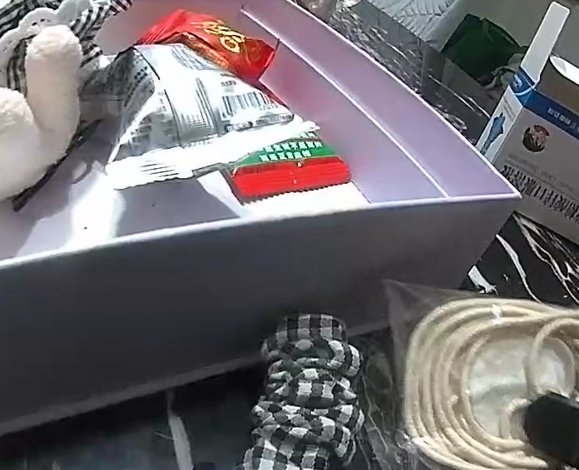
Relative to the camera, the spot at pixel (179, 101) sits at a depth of 15 cm.
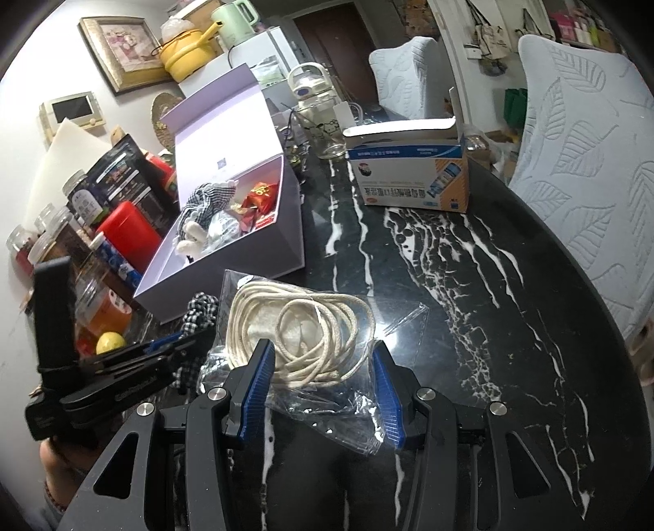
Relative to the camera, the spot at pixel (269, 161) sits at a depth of 37 cm.
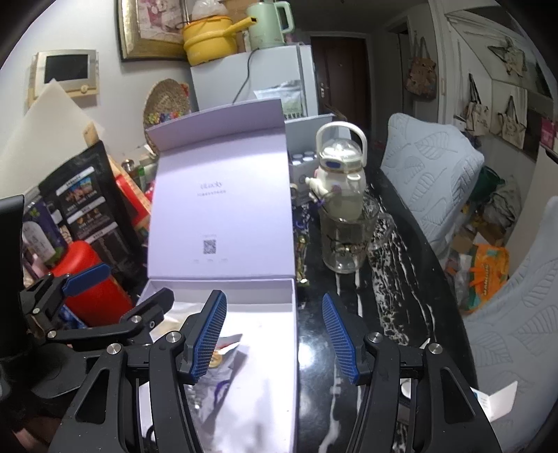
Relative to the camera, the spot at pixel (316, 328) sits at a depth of 26 cm.
